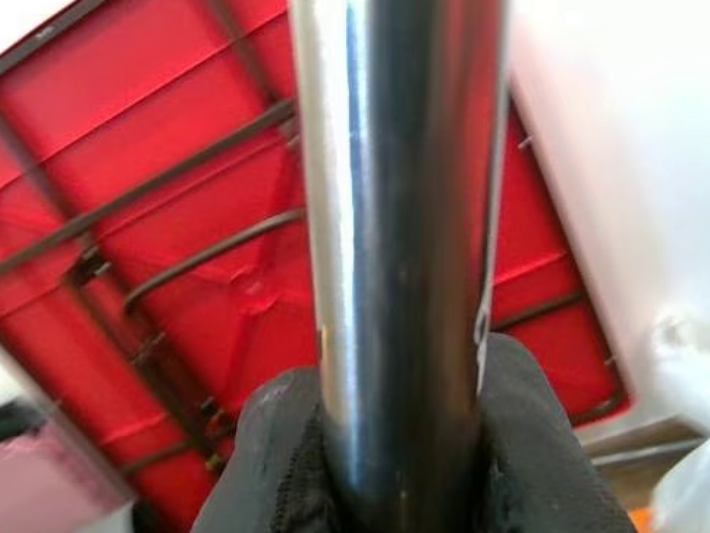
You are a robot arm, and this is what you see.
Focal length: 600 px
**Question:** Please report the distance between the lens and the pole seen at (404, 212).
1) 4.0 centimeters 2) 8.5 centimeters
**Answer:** 2

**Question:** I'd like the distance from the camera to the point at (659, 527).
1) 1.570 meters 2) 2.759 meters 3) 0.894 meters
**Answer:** 3

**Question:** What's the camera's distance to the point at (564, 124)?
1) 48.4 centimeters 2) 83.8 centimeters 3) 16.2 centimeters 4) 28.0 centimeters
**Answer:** 2

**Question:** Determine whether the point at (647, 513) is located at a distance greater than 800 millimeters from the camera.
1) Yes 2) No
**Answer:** 1

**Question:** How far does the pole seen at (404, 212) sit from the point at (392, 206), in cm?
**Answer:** 0.2 centimeters

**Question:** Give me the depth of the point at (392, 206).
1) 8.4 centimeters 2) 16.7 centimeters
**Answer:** 1

